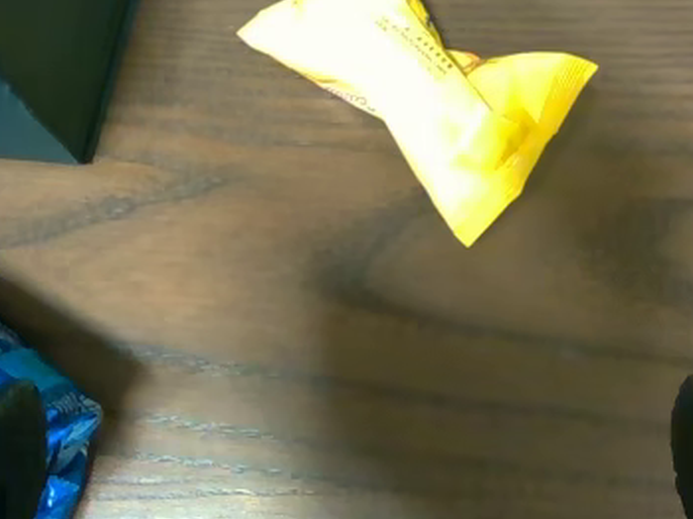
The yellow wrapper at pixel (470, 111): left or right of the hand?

right

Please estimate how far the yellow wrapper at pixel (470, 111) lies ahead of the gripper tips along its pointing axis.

Roughly 107 mm.

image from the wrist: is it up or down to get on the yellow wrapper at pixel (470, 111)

Camera frame says up.

